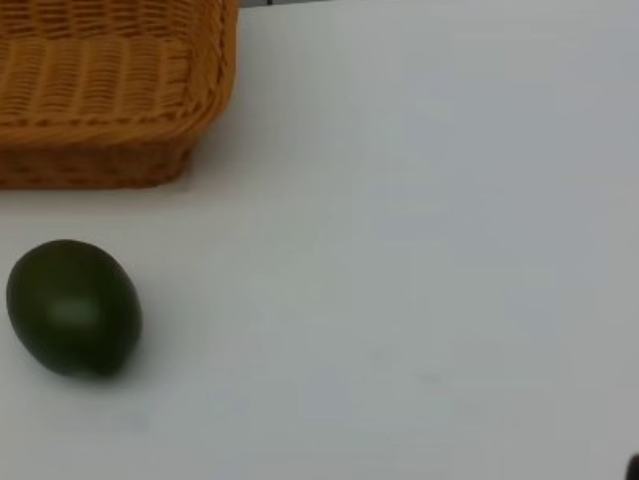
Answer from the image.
1. From this vantage point, how far off is the dark green fruit at pixel x=70, y=306, in mm? No need to be exact. Number only.
421
2. Let me know the depth of point x=303, y=294. Give it in mm. No need to be exact. Number only.
497
3. What's the distance from my viewpoint to point x=365, y=201, in mm? No need to be exact. Number only.
548
4. Is point x=591, y=224 nearer the camera than point x=569, y=428 is? (Y/N)
N.
5. Estimate, in the real 3D scene, the distance from the dark green fruit at pixel x=70, y=306 to point x=303, y=294. Give it in mm. No need to be exact. Number only.
128
